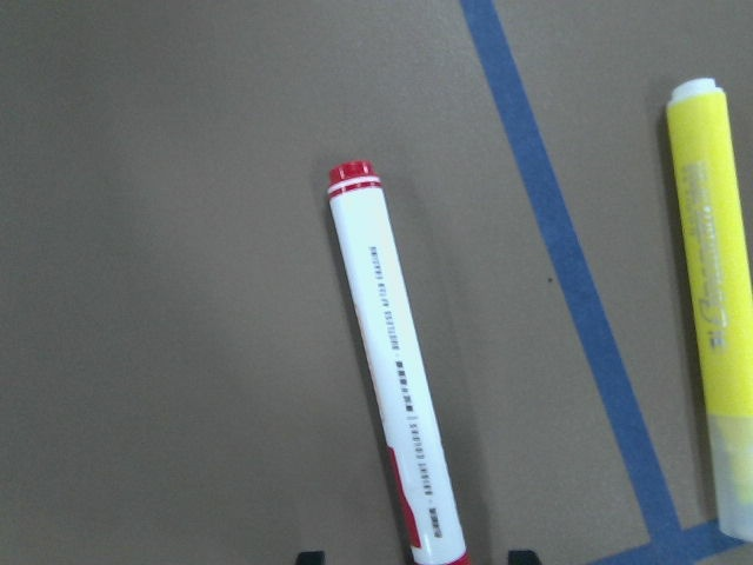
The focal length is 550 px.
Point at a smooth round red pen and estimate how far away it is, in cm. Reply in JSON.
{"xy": [394, 387], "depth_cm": 15.1}
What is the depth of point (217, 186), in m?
0.17
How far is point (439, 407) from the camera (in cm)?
16.6
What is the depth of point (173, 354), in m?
0.17
